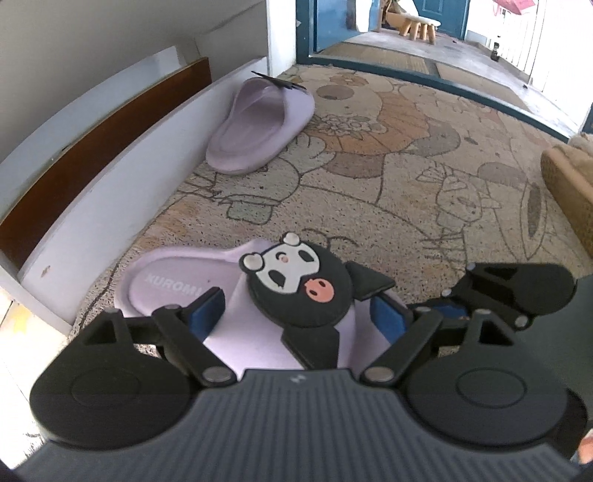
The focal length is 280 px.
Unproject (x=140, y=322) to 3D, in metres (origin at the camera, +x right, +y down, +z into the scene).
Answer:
(-0.056, 0.032, 0.084)

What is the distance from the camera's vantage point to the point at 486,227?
10.07 inches

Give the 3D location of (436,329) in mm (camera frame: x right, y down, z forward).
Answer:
(46, 33, 80)

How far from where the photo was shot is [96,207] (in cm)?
18.7

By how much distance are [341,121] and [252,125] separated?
144 mm

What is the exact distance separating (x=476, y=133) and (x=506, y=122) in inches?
6.56

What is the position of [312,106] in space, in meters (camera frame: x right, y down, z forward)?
(0.023, -0.183, 0.380)

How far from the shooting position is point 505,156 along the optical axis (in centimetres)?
35.7

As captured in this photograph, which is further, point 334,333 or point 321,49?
point 321,49

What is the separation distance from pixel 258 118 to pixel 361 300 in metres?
0.284

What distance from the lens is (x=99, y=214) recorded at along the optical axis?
7.54 inches

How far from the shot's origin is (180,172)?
292mm

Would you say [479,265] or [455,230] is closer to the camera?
[479,265]

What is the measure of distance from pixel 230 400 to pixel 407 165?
33.4 centimetres

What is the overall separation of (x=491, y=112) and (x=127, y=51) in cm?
68.8

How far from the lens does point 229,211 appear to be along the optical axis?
271mm

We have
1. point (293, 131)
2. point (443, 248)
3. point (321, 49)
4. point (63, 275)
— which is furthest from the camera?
point (321, 49)

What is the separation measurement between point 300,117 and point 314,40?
483 mm

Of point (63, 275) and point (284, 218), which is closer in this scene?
point (63, 275)

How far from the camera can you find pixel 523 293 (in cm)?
11.2

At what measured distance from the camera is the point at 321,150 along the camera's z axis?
0.340 metres

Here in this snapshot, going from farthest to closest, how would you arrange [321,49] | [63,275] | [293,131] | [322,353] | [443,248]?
[321,49], [293,131], [443,248], [63,275], [322,353]

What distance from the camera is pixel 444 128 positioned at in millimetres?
397
